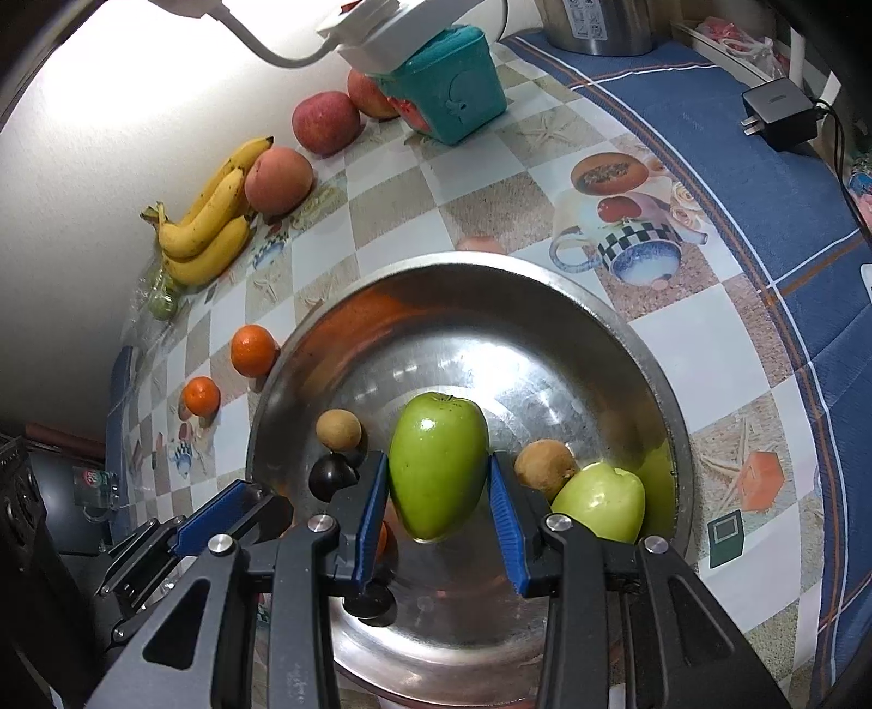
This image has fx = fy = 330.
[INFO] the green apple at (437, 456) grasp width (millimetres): 34
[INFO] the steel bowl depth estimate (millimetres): 165
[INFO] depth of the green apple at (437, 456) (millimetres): 106
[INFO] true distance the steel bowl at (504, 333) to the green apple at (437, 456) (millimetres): 83
